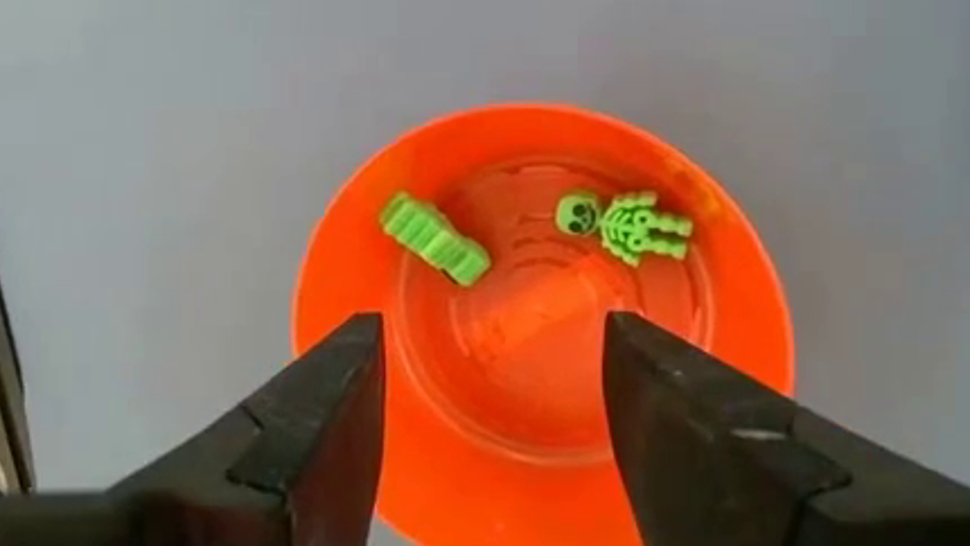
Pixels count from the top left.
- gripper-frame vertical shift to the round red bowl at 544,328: 4.7 centimetres down
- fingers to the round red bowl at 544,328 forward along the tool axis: 9.2 centimetres
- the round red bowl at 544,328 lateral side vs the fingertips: Right
